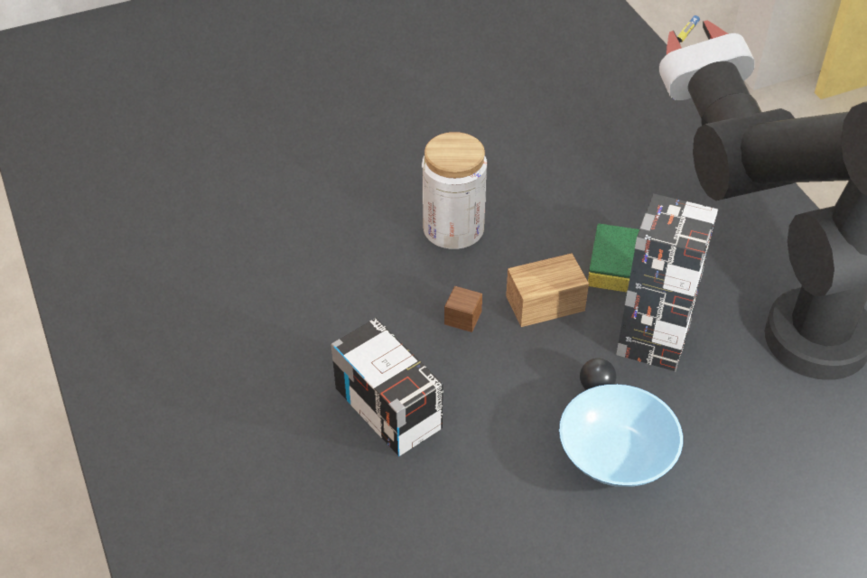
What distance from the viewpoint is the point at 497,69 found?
72.07 inches

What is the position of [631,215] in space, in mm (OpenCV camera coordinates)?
(268, -99, 1615)

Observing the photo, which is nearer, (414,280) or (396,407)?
(396,407)

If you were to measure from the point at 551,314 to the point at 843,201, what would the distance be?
1.248 ft

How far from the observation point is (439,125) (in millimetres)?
1743

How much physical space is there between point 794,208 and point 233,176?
30.39 inches

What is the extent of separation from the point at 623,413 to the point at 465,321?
225 mm

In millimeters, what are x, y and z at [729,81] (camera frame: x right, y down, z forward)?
(375, -263, 1515)

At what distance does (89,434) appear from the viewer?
137.5cm

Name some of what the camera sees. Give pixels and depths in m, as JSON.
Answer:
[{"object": "box", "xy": [665, 280], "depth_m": 1.332}, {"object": "cube", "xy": [462, 309], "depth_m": 1.454}]

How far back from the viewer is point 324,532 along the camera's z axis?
1.288 meters

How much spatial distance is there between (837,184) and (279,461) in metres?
2.085

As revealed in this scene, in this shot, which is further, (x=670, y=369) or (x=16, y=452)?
(x=16, y=452)

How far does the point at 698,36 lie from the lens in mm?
3420

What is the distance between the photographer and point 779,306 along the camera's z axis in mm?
1458

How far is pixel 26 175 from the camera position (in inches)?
65.82

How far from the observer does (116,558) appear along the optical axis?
1267mm

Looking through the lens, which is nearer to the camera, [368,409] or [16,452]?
[368,409]
